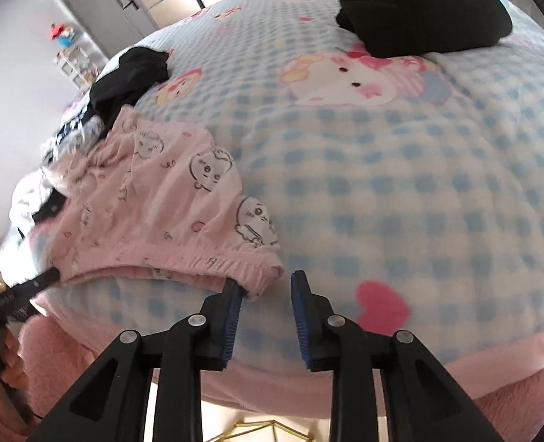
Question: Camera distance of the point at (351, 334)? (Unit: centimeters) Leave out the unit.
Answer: 6.9

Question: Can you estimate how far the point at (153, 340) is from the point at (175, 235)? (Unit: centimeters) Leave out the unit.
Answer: 9.3

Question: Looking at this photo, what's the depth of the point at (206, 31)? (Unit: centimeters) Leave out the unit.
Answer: 54.0

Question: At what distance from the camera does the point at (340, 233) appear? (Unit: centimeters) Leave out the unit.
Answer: 14.6

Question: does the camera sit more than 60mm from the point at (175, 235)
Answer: Yes.

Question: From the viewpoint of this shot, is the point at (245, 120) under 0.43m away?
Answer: Yes.

